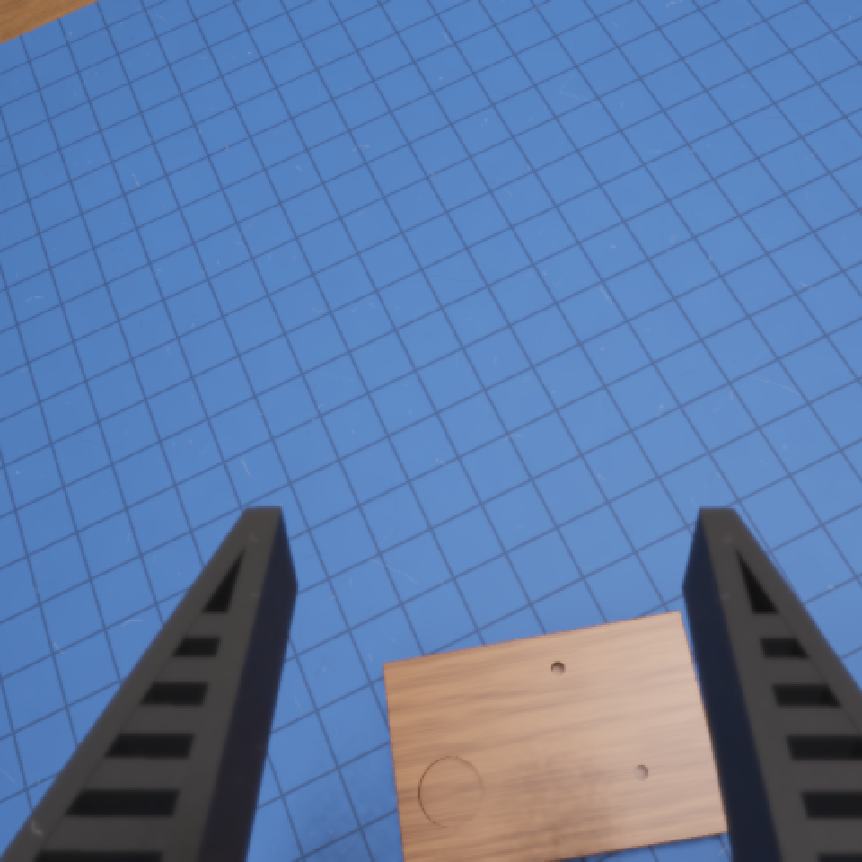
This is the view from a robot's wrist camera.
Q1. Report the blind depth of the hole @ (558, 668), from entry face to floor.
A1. about 0.8 centimetres

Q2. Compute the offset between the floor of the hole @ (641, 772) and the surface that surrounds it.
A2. about 0.5 centimetres

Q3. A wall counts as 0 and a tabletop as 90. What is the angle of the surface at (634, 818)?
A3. about 90 deg

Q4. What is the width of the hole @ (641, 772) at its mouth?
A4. about 0.5 centimetres

